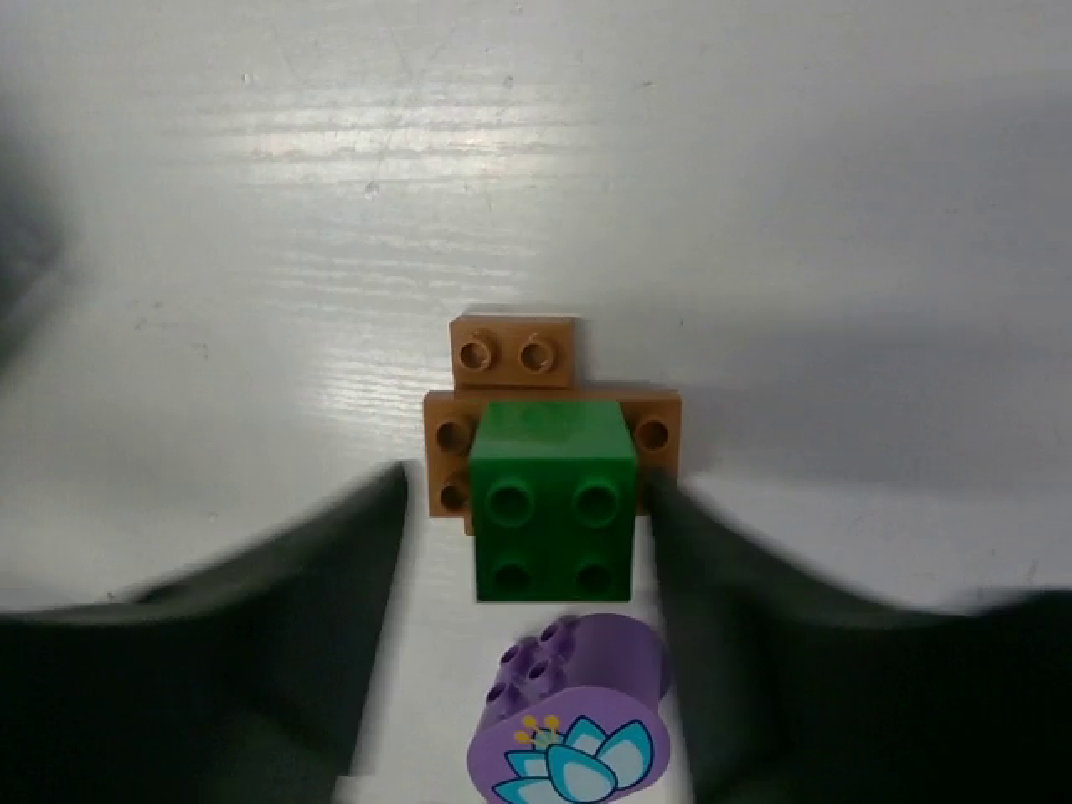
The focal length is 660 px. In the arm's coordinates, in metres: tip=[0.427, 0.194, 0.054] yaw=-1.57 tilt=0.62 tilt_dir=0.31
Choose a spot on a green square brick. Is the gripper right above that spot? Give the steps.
Green square brick: pixel (553, 464)
Spot straight below the gripper: (525, 480)
Gap right in the picture ≈ 0.010 m
Gap up in the picture ≈ 0.012 m
Picture right, in the arm's axes = (cos(yaw), sin(yaw)) = (cos(-1.57), sin(-1.57)) = (0.001, -1.000)
Picture up, in the arm's axes = (-sin(yaw), cos(yaw)) = (1.000, 0.001)
Move = gap right × picture right + gap up × picture up = 0.010 × (0.001, -1.000) + 0.012 × (1.000, 0.001) = (0.012, -0.010) m
Goal = tip + move = (0.427, 0.194) + (0.012, -0.010) = (0.439, 0.184) m
Distance to move = √(0.012² + (-0.010)²) = 0.016 m
Lined up (within 0.02 m)? 0.016 < 0.02, so yes
